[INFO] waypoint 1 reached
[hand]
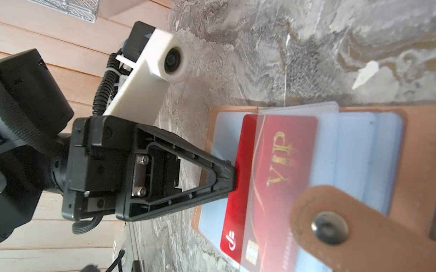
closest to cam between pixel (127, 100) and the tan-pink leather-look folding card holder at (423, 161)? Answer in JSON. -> {"estimate": "tan-pink leather-look folding card holder at (423, 161)"}
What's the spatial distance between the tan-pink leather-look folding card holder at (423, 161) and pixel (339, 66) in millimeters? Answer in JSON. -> {"estimate_mm": 57}
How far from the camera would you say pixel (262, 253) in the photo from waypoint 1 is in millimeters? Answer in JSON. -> {"estimate_mm": 128}
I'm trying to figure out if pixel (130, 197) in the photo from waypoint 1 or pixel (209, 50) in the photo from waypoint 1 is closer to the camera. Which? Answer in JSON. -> {"estimate": "pixel (130, 197) in the photo from waypoint 1"}
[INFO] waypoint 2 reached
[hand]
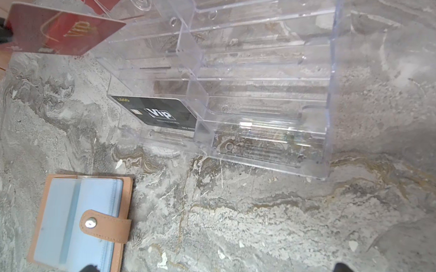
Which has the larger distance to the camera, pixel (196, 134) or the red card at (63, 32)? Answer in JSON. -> {"estimate": "pixel (196, 134)"}
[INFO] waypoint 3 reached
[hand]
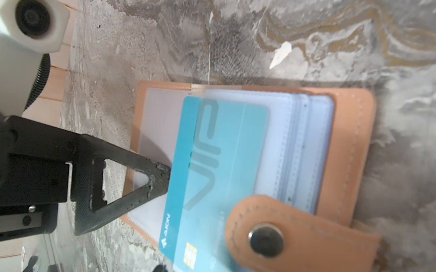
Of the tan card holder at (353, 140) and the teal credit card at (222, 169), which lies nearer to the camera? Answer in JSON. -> {"estimate": "tan card holder"}
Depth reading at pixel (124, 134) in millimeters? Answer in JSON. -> {"estimate_mm": 233}
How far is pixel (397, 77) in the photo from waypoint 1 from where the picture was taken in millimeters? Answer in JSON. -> {"estimate_mm": 94}
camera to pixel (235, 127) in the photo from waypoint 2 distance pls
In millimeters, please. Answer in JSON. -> {"estimate_mm": 218}
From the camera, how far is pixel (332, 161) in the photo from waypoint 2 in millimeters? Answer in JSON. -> {"estimate_mm": 172}
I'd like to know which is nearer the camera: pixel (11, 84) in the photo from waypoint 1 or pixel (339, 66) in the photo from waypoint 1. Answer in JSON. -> {"estimate": "pixel (339, 66) in the photo from waypoint 1"}
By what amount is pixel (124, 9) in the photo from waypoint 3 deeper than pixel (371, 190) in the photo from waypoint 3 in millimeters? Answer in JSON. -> {"estimate_mm": 185}
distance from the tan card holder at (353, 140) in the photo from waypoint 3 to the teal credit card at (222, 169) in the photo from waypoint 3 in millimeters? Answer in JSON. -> {"estimate_mm": 55}
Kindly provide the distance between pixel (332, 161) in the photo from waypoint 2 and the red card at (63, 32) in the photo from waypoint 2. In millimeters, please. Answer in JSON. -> {"estimate_mm": 193}
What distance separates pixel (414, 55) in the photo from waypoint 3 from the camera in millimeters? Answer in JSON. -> {"estimate_mm": 75}
